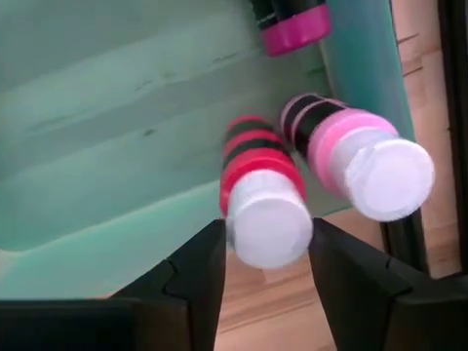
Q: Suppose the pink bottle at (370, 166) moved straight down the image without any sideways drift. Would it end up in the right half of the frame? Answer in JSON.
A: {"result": "yes"}
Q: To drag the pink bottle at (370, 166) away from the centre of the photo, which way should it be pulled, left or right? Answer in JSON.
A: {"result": "right"}
